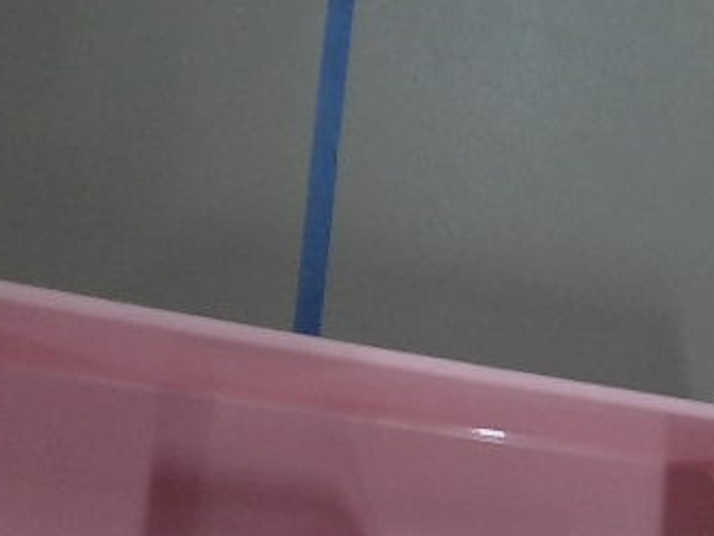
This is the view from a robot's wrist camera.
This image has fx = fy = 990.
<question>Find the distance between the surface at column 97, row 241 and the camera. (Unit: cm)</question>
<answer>36.7</answer>
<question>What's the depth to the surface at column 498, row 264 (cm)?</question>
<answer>39.5</answer>
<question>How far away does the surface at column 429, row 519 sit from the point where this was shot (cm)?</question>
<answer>36.6</answer>
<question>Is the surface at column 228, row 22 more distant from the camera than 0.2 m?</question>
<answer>Yep.</answer>
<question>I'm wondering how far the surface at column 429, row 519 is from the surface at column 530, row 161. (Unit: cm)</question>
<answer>15.0</answer>
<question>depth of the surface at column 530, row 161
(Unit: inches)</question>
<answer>16.0</answer>
